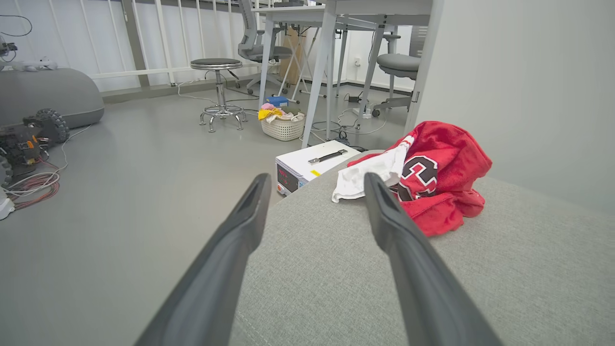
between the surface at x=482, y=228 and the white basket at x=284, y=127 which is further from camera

The white basket at x=284, y=127, by depth.

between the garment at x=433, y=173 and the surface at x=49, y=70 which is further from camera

The surface at x=49, y=70, by depth.

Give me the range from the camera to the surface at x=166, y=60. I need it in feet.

Estimated at 7.8 feet.

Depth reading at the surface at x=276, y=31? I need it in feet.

About 7.5 feet.

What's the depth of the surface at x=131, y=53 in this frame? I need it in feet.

It's 7.1 feet away.

